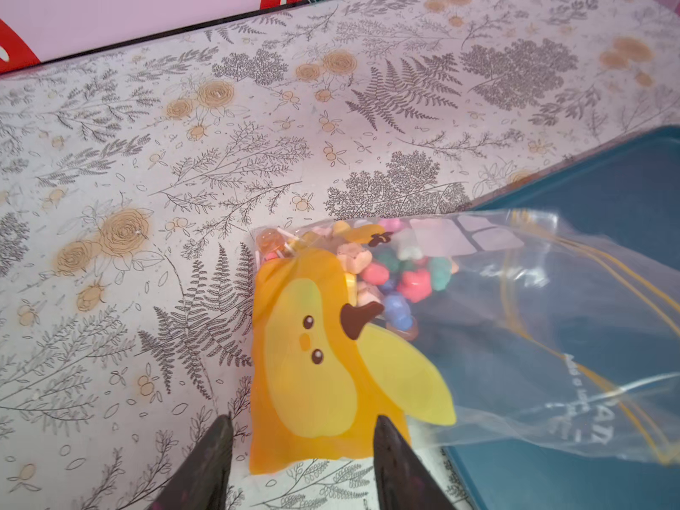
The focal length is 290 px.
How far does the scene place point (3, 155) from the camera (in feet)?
0.783

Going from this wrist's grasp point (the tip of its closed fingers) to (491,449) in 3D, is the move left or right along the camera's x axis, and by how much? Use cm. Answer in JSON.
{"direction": "right", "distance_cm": 10.3}

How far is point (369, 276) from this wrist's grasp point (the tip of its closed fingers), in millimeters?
102

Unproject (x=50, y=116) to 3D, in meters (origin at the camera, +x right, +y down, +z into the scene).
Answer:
(-0.298, -0.134, 0.263)

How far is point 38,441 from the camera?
6.15 inches

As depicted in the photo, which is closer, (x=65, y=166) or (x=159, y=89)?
(x=65, y=166)

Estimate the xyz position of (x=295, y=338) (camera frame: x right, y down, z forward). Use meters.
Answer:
(-0.024, 0.041, 0.146)

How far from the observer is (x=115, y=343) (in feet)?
0.608

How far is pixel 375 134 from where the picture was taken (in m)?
0.294

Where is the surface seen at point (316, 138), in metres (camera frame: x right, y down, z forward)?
(-0.025, -0.107, 0.284)

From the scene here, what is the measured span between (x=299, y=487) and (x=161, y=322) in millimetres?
140

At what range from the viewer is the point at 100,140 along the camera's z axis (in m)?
0.257

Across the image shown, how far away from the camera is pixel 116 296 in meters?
0.199

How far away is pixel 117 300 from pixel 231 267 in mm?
88

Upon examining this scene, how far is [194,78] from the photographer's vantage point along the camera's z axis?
304mm

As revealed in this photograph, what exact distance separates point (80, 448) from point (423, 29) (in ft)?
1.659

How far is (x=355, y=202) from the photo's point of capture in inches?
10.14

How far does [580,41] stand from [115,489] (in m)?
0.607

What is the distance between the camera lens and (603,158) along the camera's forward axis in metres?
0.301

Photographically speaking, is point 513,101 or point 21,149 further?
point 513,101

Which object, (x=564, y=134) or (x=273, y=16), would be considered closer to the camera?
(x=564, y=134)

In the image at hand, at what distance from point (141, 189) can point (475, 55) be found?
39.1 cm

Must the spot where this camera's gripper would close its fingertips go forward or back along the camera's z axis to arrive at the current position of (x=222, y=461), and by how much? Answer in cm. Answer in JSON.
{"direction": "back", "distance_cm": 1.7}

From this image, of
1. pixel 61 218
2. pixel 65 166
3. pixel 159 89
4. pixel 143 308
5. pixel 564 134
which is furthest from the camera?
pixel 564 134

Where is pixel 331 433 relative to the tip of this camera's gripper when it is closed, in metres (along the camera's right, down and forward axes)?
(0.007, 0.026, 0.041)

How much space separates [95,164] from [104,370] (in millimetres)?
181

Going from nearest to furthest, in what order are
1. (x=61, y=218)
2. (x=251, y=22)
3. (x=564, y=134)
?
(x=61, y=218), (x=564, y=134), (x=251, y=22)
